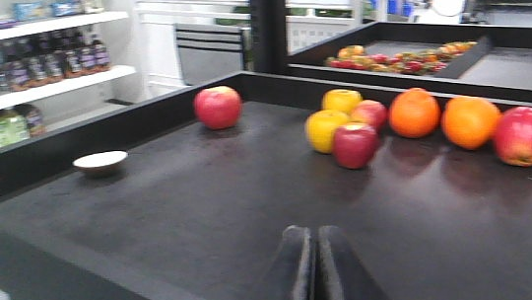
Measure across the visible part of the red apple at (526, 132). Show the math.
True size: about 9.7 cm
Edge pixels: (526, 107), (526, 166)
Size in the image = 166 - 107 = 59 px
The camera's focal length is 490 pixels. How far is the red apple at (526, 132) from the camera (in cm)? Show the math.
Depth = focal length * true size / size in the image = 490 * 9.7 / 59 = 80.6 cm
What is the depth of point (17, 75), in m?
2.404
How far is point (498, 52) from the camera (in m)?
1.602
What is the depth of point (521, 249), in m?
0.602
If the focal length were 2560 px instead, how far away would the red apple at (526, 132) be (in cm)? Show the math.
Depth = focal length * true size / size in the image = 2560 * 9.7 / 59 = 420.9 cm
